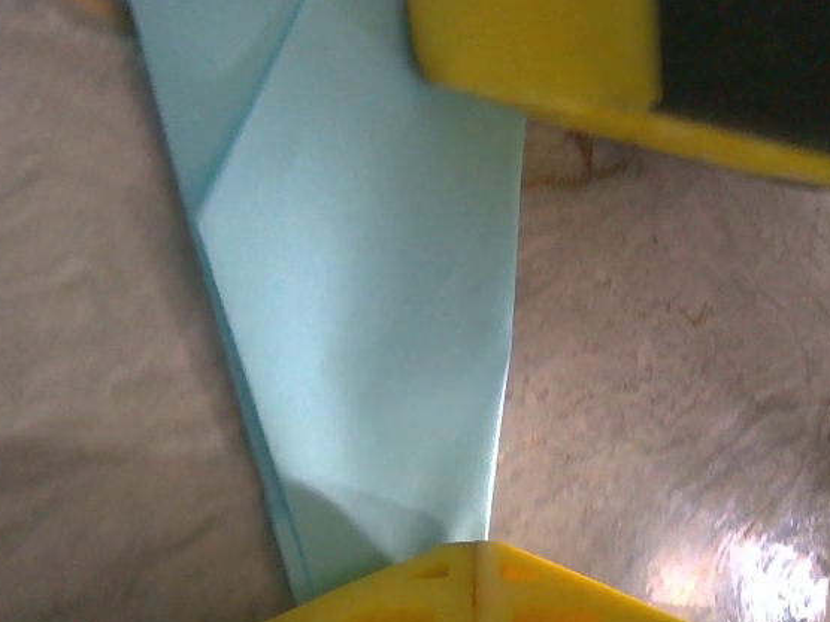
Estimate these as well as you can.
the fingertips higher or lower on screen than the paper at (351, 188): Lower
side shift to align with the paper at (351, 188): Left 16 mm
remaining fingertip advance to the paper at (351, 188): 9 mm
